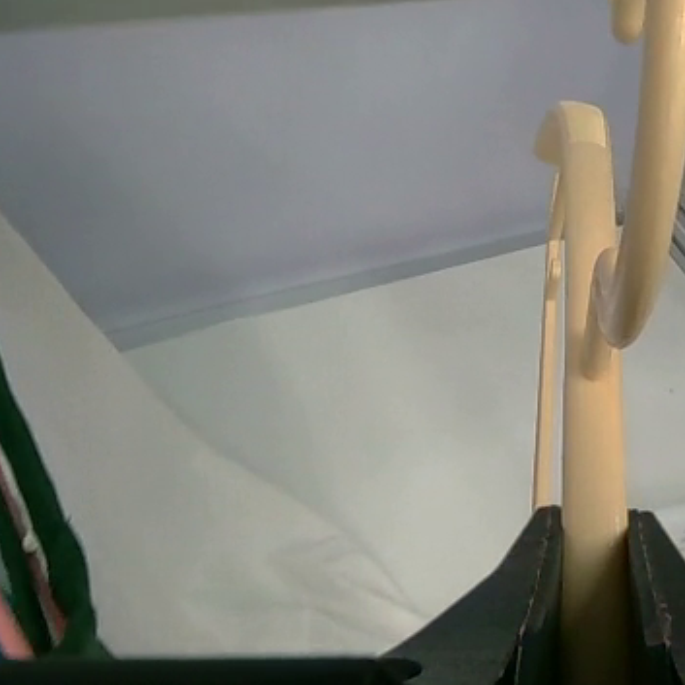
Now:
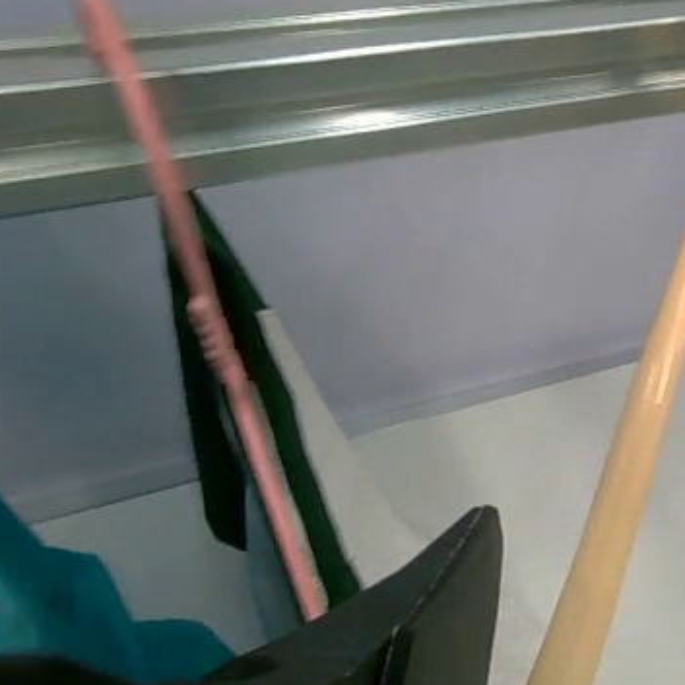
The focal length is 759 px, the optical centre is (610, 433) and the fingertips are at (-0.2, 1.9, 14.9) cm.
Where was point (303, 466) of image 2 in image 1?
[10, 408]
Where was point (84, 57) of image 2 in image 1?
out of view
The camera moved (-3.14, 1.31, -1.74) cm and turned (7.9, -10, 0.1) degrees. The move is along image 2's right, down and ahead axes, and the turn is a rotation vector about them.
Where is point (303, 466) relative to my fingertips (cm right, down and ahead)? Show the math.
In image 1: (10, 408)
Lens distortion: small
With the camera's turn undone = (10, 408) rotated by (-7.9, 10, -0.1) degrees = (199, 511)
Disparity in x = 199 - 303 = -104 px
Pixels from centre = 199 - 610 = -411 px
Depth = (focal length * move right - pixels from centre * move ahead) / disparity = (759 * (-3.14) - (-411) * (-1.74)) / (-104) = (-2383.26 - 715.14) / (-104) = -3098.4 / (-104) = 29.8 cm
Right of the camera = (x - centre x) * depth / focal length = (303 - 610) * 29.8 / 759 = -12.1 cm
Down from the camera = (y - centre y) * depth / focal length = (466 - 433) * 29.8 / 759 = 1.3 cm
From the fingertips = (right, down, depth) - fingertips = (-12.1, 1.3, 29.8) - (-0.2, 1.9, 14.9) = (-11.9, -0.6, 14.9) cm
Between the fingers? no
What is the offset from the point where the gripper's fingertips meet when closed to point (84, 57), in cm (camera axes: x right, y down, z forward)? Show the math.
In image 1: out of view, so can't triangulate
Depth by eye ~ 16.7 cm
Right of the camera ~ -11.7 cm
Down from the camera ~ -8.4 cm
From the fingertips = (right, down, depth) - fingertips = (-11.7, -8.4, 16.7) - (-0.2, 1.9, 14.9) = (-11.5, -10.3, 1.8) cm
Between the fingers? no
